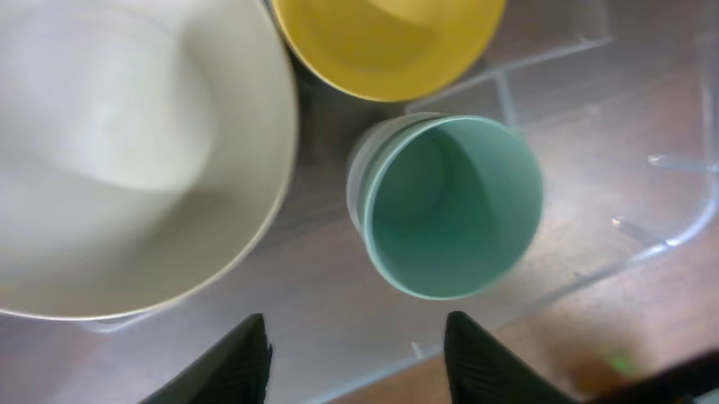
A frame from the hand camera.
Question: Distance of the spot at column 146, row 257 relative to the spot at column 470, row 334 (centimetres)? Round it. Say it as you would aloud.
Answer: twenty centimetres

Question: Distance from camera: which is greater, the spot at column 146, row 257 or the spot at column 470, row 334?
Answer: the spot at column 146, row 257

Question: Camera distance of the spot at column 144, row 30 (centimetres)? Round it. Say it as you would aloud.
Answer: twenty centimetres

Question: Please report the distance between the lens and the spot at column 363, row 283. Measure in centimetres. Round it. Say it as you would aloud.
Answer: thirty centimetres

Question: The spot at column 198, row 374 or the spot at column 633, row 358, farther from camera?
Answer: the spot at column 633, row 358

